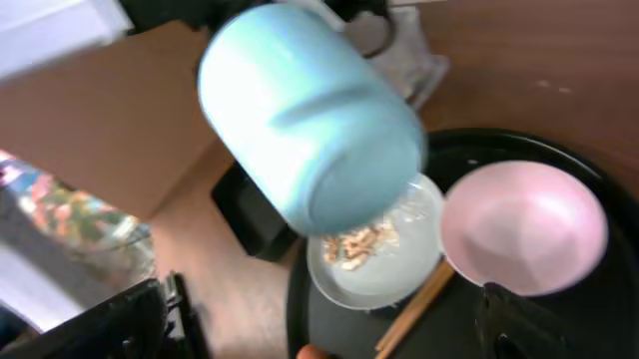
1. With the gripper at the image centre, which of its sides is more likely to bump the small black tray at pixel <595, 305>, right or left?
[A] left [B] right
B
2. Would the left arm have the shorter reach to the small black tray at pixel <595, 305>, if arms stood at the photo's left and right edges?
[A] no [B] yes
A
